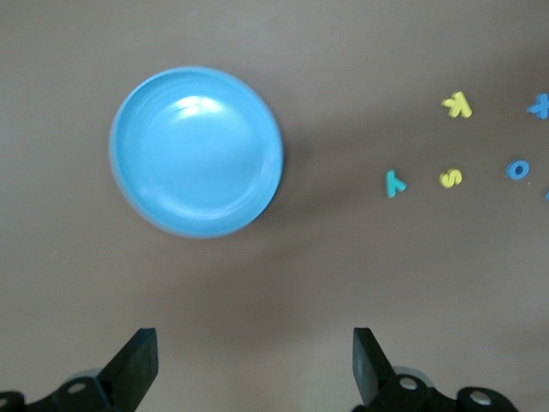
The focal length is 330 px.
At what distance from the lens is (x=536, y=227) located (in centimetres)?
45.3

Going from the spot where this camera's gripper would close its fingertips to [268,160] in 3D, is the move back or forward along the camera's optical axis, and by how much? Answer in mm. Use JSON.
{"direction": "forward", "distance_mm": 234}

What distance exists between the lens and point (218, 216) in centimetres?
42.3

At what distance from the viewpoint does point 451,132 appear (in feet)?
1.34

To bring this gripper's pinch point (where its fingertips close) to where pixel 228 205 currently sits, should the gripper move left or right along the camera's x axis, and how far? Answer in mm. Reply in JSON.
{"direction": "left", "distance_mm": 51}

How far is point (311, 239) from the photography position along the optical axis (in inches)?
17.74

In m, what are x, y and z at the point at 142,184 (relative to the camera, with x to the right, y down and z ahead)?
(-0.164, -0.030, 0.405)

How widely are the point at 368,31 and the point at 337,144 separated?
0.13 m

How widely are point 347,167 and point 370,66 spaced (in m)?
0.12

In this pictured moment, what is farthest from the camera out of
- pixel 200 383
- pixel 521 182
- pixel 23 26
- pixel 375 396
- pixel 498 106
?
pixel 200 383

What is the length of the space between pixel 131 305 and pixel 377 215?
0.37 meters

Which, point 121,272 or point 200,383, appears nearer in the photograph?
point 121,272

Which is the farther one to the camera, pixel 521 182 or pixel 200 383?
pixel 200 383

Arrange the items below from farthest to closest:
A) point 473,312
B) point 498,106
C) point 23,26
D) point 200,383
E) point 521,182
1. point 200,383
2. point 473,312
3. point 521,182
4. point 498,106
5. point 23,26

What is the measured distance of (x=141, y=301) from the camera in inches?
18.71

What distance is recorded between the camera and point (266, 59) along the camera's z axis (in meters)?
0.38

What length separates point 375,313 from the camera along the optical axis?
0.49 meters

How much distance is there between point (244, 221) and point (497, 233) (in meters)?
0.35

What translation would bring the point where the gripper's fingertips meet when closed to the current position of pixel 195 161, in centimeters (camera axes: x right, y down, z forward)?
(-9.0, -12.1, 24.1)

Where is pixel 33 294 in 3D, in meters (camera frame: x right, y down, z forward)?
(-0.347, 0.121, 0.468)

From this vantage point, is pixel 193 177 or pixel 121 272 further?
pixel 121 272

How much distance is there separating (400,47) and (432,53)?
0.04 meters

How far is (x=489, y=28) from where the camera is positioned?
371 millimetres

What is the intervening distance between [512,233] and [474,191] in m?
0.09

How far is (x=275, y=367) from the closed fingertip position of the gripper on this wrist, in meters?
0.40

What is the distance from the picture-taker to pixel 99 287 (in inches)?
18.37

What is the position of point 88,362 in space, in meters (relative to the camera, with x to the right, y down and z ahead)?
(-0.291, 0.236, 0.508)
